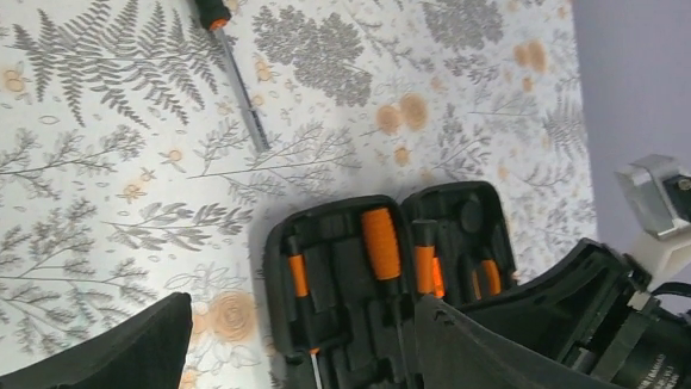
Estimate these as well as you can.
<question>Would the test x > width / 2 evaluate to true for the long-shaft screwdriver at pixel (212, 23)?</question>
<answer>No</answer>
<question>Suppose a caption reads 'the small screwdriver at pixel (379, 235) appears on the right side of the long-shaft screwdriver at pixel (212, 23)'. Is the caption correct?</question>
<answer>Yes</answer>
